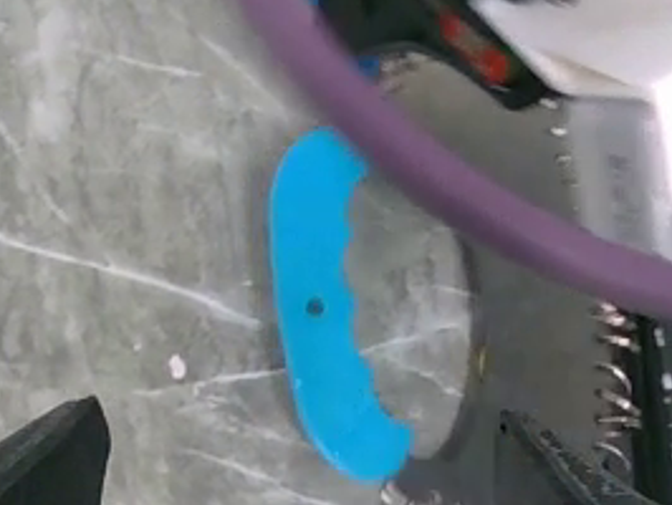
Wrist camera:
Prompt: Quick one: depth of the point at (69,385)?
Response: ~34 centimeters

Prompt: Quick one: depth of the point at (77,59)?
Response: ~36 centimeters

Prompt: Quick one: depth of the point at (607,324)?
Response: ~36 centimeters

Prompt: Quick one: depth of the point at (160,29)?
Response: ~37 centimeters

